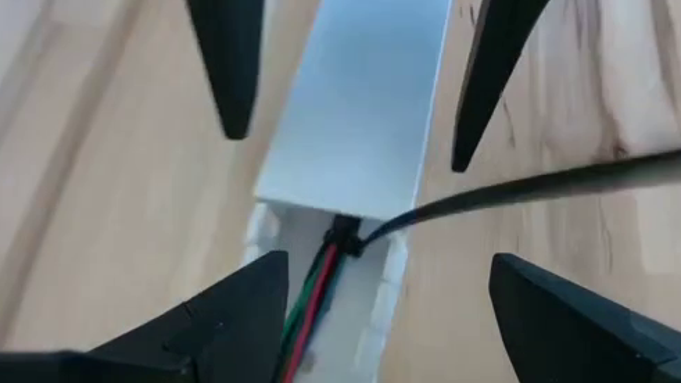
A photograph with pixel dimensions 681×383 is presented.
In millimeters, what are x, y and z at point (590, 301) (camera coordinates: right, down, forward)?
(43, 19, 75)

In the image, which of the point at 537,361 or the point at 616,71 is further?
the point at 616,71

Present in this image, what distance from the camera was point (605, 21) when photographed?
0.228m

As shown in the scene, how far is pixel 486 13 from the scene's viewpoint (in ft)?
0.421

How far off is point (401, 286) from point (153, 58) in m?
0.174

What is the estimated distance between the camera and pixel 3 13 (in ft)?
0.846

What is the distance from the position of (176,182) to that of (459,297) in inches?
5.34

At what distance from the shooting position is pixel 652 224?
0.186m

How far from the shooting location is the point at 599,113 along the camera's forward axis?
0.684 ft

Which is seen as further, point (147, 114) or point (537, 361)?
point (147, 114)

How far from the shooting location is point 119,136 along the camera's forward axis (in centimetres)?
22.0

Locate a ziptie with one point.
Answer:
(569, 181)

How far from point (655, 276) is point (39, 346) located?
251 mm

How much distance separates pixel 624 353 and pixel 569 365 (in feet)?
0.047

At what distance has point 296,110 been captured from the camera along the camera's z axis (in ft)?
0.572

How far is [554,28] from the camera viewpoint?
0.751 ft

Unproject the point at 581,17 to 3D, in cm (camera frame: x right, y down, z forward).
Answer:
(12.6, -9.1, 23.0)

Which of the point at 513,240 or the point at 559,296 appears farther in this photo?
the point at 513,240
